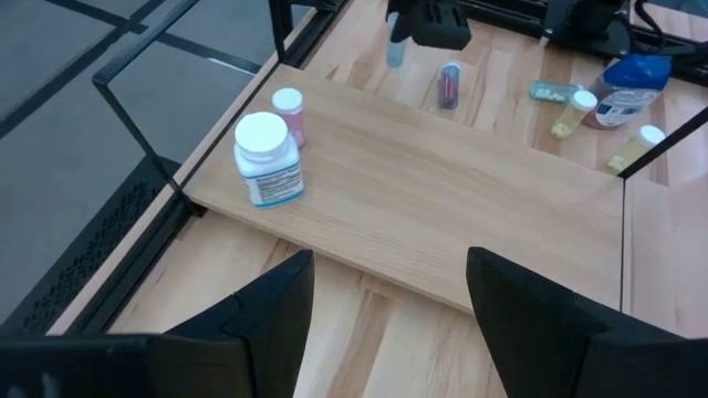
Along the camera's viewing axis, the small pale-blue bottle at <395, 51> is 18.3 inches out.
Along the camera's viewing axis, the point at <442, 60> is 20.4 inches out.
Along the camera's viewing axis, the point at <318, 107> is 15.6 inches out.
Along the camera's viewing axis, the point at <121, 171> is 53.3 inches out.
Along the camera's viewing axis, the point at <646, 56> is 15.9 inches out.
Along the camera's viewing axis, the point at <254, 239> is 14.2 inches out.
In terms of distance to the camera, between the point at <397, 177> and the point at <140, 157> the larger belongs to the point at <140, 157>.
